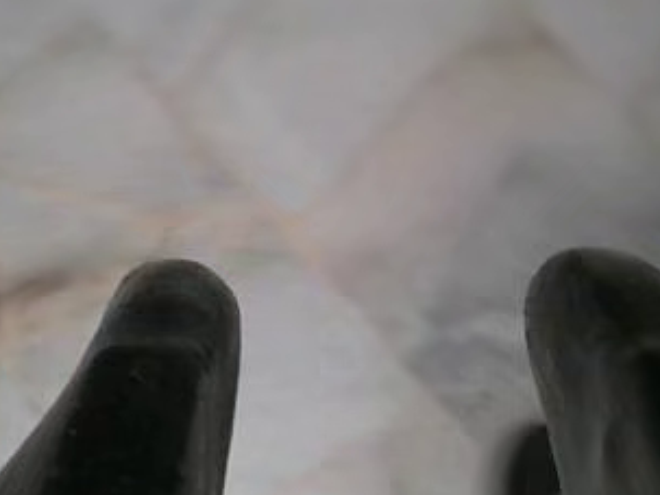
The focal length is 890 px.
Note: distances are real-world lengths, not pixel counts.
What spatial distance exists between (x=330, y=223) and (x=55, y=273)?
0.708 feet

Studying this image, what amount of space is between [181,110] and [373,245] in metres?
0.187

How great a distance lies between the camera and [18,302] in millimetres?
683

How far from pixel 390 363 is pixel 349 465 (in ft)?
0.260

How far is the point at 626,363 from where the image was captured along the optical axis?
7.8 cm

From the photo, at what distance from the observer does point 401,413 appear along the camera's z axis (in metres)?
0.636

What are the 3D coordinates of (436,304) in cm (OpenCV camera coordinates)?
(7.6, 4.1, 64.1)

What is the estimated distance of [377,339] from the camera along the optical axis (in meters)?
0.645

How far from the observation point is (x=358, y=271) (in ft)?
2.139

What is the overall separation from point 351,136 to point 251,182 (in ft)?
0.272

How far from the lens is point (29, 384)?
67.2 centimetres

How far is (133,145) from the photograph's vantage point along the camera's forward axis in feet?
2.282

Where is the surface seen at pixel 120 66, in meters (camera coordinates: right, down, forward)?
(-0.170, -0.147, 0.722)

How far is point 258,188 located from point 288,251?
5.4cm

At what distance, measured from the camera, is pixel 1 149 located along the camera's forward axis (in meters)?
0.719

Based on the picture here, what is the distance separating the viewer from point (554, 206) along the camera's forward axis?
63.9cm

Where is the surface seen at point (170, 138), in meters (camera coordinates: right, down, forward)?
(-0.124, -0.085, 0.691)

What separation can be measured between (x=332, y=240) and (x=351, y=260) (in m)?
0.021
